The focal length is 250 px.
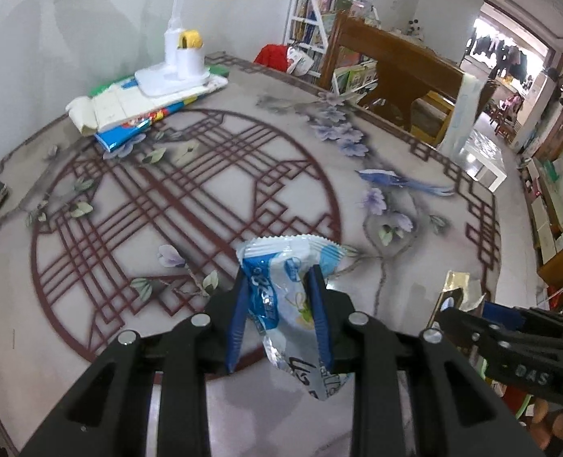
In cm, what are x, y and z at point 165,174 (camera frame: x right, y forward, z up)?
(-15.5, 30.3, 7.0)

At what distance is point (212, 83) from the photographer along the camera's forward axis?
17.22 inches

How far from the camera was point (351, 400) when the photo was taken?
181mm

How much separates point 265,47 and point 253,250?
3.230 feet

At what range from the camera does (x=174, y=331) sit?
0.243ft

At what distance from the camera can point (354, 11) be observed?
0.928 metres

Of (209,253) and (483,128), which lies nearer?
(209,253)

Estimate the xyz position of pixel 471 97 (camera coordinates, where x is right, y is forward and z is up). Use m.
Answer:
(0.402, 0.354, 0.265)

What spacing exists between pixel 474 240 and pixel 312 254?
35.7cm

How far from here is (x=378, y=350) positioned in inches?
2.56

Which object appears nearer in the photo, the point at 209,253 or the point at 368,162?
the point at 209,253

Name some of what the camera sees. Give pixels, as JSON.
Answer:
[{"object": "doorway", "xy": [497, 49]}, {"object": "wall", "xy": [79, 16]}]

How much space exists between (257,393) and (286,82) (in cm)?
60.4

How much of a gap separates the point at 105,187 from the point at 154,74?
12.36 inches

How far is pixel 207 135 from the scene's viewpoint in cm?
36.3

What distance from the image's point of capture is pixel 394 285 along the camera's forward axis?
0.842 ft

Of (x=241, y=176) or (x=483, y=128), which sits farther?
(x=483, y=128)

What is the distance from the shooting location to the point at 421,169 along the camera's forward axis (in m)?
0.398
